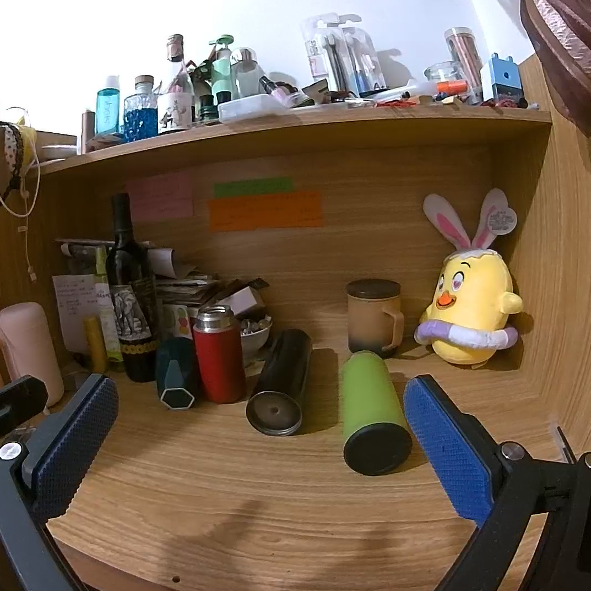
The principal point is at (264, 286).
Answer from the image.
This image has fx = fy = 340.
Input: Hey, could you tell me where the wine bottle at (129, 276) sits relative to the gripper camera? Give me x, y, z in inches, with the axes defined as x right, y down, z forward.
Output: [-7.5, -0.4, 18.6]
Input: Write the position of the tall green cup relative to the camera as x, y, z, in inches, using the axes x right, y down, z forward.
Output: [4.2, 5.5, 10.6]
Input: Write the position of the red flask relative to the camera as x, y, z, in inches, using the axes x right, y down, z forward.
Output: [-2.1, 2.5, 16.3]
